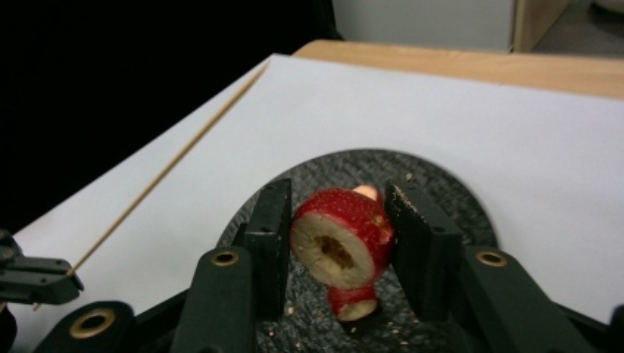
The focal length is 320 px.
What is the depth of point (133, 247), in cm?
34.4
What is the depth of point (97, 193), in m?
0.456
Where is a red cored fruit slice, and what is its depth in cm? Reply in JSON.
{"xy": [340, 228], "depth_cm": 8.6}
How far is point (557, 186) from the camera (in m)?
0.231
